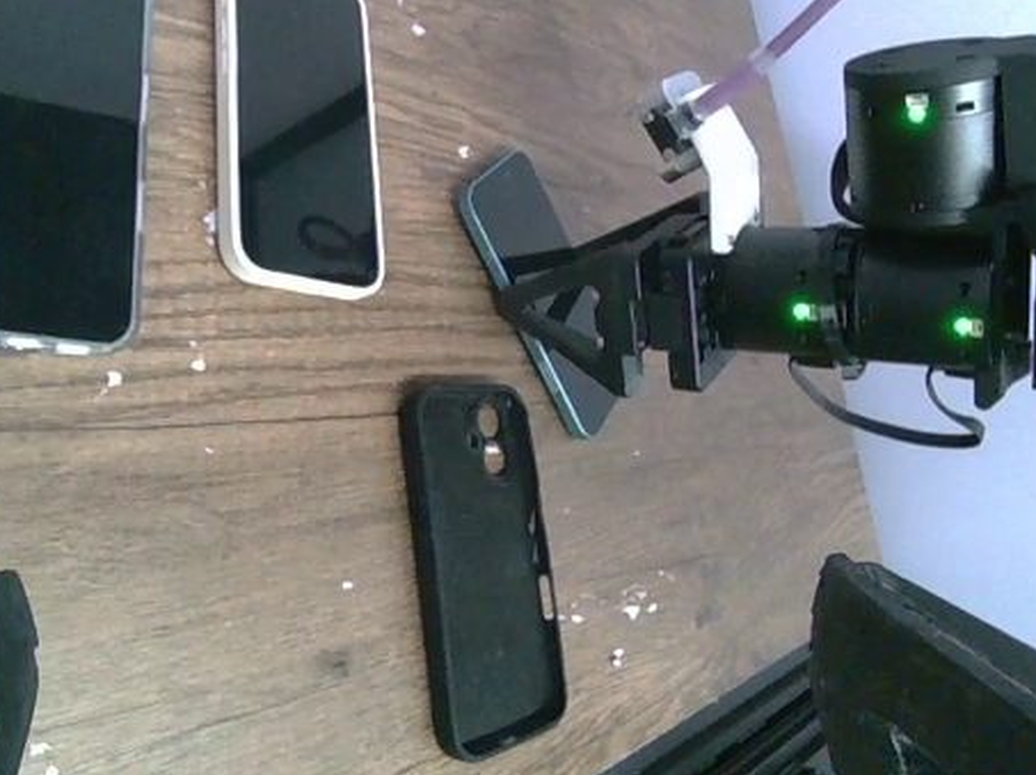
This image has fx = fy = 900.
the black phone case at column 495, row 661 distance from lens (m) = 0.379
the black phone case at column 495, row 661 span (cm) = 15.4
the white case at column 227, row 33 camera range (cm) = 35.2
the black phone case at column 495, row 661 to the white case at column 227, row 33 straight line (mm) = 282
